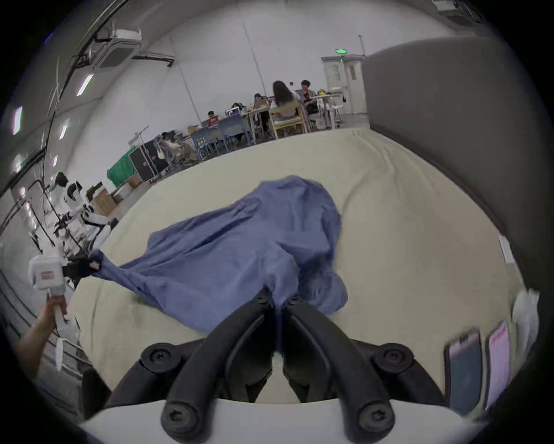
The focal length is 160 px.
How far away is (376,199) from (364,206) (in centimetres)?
4.5

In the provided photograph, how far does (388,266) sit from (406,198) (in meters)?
0.230

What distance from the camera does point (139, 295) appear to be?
294mm

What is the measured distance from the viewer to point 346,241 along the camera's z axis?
312 mm

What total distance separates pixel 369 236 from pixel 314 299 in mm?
204

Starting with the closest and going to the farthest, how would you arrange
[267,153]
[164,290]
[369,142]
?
1. [164,290]
2. [369,142]
3. [267,153]

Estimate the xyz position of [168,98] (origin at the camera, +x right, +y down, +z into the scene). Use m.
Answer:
(-4.129, -4.714, 4.188)

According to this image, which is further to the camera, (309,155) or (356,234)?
(309,155)

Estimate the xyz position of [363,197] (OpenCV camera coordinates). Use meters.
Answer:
(0.230, -0.065, 0.396)

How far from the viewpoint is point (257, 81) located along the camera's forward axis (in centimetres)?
407.0

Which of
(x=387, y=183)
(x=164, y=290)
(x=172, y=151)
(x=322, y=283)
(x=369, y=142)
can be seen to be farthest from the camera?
(x=172, y=151)

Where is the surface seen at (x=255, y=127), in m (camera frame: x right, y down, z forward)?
(-0.509, -2.239, 3.484)

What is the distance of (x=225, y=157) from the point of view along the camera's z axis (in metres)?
1.116

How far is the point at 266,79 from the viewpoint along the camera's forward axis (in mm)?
4045

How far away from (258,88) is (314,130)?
9.779 feet

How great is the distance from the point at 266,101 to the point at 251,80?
6.268ft

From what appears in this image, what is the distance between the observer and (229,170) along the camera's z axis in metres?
0.836

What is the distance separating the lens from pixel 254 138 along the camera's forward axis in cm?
316.1

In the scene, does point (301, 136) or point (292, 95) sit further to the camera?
point (292, 95)

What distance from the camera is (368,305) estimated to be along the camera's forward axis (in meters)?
0.207

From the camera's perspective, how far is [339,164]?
0.571 meters

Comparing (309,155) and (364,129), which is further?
(364,129)

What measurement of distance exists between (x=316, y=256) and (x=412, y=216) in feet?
0.862
